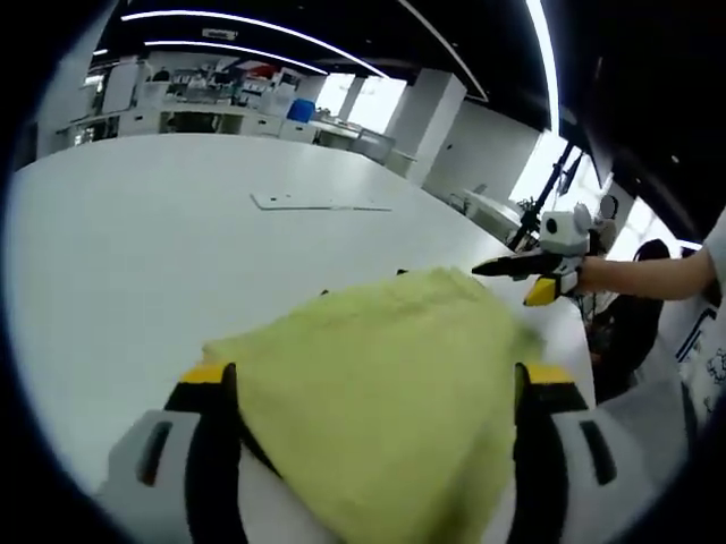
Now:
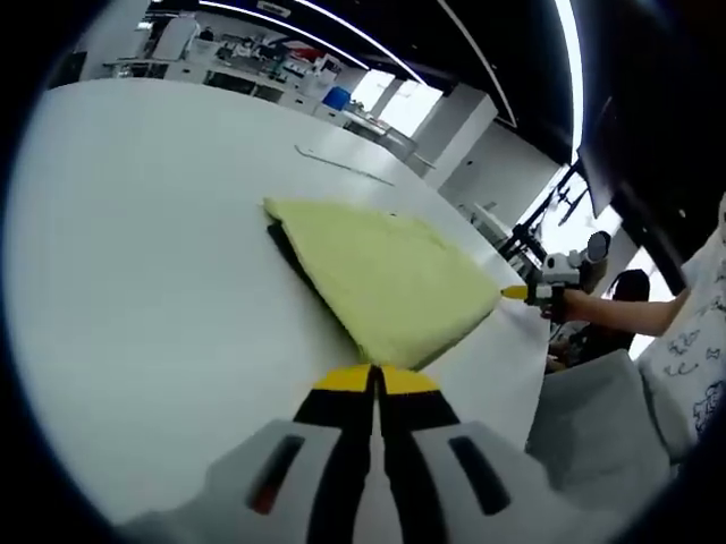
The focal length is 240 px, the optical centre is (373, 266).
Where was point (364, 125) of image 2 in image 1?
[335, 131]
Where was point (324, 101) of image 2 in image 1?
[289, 116]
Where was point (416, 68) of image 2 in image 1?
[375, 63]
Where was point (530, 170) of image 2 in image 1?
[511, 142]
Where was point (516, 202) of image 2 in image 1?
[505, 177]
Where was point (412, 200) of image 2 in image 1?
[417, 226]
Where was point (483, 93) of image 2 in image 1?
[449, 74]
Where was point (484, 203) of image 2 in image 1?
[474, 187]
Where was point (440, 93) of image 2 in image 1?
[404, 83]
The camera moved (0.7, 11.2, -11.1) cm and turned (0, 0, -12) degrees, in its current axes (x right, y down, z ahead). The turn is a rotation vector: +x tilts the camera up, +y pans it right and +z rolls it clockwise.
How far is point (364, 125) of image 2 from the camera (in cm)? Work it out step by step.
In image 1: (335, 131)
Lens distortion: too large to triangulate
Depth by eye ≈ 266.6 cm
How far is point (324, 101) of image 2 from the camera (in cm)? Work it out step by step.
In image 1: (289, 116)
Lens distortion: too large to triangulate
Depth by eye ≈ 216.6 cm
